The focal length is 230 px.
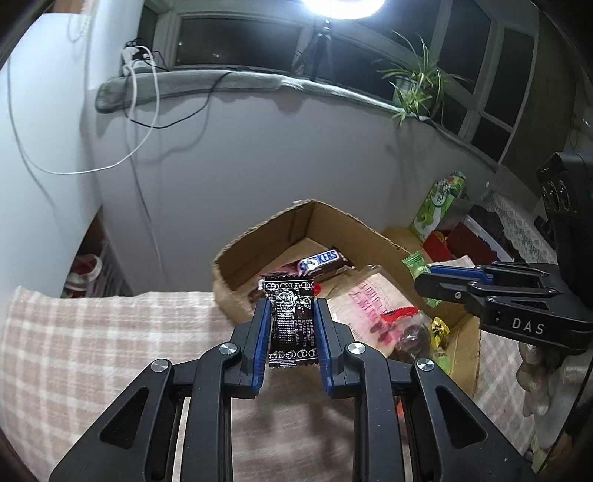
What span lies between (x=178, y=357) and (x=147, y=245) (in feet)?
1.836

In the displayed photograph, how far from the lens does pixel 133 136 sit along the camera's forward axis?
0.379 metres

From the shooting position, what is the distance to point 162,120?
383 millimetres

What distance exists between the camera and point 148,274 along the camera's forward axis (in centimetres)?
67.2

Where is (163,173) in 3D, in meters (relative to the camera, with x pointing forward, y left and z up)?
(0.471, 0.315, 0.176)

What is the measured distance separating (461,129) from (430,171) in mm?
1445

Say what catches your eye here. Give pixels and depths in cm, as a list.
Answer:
- dark candy wrapper [291, 323]: 11.0 cm
- bagged pastry [374, 315]: 18.9 cm

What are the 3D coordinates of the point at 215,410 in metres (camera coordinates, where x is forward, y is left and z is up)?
(0.047, 0.021, -0.044)

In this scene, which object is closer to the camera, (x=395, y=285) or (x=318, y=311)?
(x=318, y=311)

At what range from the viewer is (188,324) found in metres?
0.192

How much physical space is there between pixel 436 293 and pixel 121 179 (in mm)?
646

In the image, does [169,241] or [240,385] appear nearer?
[240,385]

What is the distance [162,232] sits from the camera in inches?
22.90

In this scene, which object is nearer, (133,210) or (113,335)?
(113,335)

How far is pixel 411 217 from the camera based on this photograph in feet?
2.771

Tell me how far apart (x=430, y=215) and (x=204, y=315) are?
0.862 metres

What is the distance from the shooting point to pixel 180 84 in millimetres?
338

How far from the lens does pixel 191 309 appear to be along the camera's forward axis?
20.3 cm
